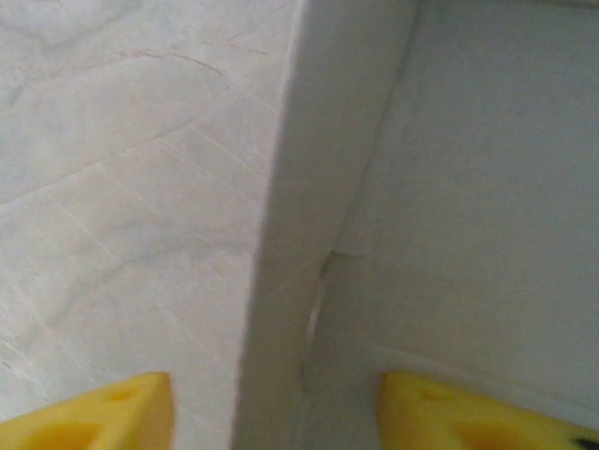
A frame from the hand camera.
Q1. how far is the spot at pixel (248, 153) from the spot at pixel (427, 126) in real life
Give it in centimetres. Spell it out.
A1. six centimetres

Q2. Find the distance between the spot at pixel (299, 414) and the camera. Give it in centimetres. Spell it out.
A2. thirteen centimetres

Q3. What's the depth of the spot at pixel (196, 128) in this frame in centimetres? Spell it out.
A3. sixteen centimetres

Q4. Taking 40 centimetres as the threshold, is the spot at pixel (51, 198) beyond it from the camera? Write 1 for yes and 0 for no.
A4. 0

